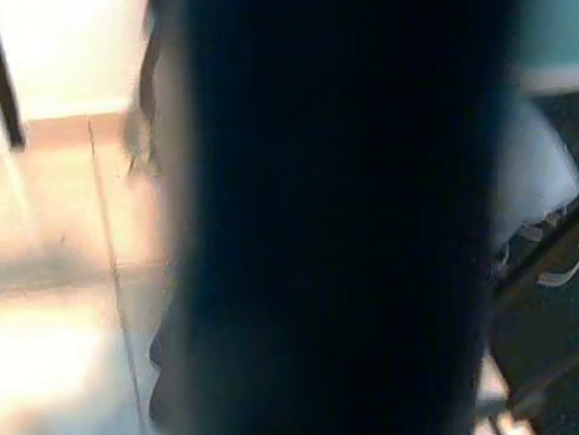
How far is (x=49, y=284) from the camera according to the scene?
1006mm

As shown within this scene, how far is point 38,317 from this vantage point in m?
0.96

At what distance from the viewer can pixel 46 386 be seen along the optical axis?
35.05 inches

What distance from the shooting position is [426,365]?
9.2 centimetres

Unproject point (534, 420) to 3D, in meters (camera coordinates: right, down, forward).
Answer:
(0.411, 0.341, 0.968)

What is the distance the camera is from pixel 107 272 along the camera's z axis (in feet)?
3.44

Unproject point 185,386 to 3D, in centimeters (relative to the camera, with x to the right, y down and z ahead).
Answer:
(-2.4, 3.9, 12.9)

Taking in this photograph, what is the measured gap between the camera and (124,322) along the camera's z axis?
0.99 m

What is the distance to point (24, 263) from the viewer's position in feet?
3.36

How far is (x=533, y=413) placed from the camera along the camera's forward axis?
985 millimetres

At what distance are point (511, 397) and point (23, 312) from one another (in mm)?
866

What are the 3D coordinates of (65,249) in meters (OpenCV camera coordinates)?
(-0.433, 0.060, 1.061)

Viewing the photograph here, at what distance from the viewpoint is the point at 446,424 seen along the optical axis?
9.4cm
